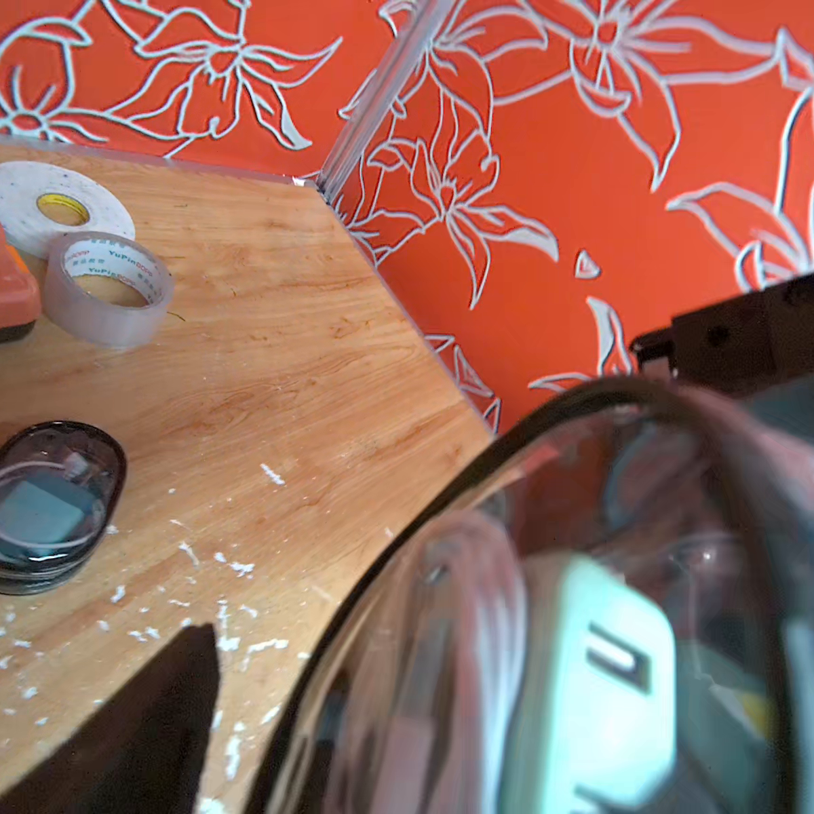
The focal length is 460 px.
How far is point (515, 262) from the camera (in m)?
0.750
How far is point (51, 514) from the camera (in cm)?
29.6
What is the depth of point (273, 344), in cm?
54.8
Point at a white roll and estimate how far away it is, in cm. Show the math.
Location: (89, 252)
Opposite edges: (93, 342), (120, 237)
Apparent size = sqrt((120 - 93)^2 + (342 - 237)^2) = 108 px
Real size ≈ 10.1 cm
Depth = focal length * real size / apparent size = 460 * 10.1 / 108 = 43.0 cm
